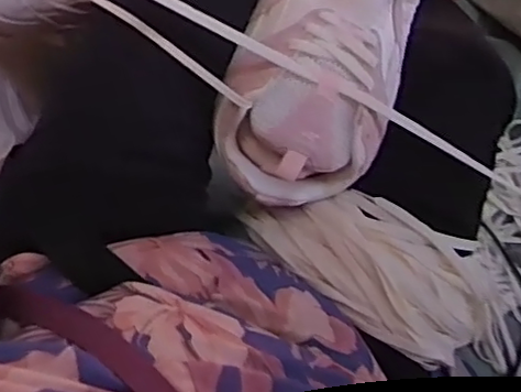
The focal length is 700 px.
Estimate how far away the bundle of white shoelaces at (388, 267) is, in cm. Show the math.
Endpoints: (250, 206), (483, 340)
Physical size ~ 20.4 cm
Size in the image = sqrt((483 - 250)**2 + (340 - 206)**2) = 269 px
Depth = focal length * physical size / size in the image = 700 * 20.4 / 269 = 53.1 cm
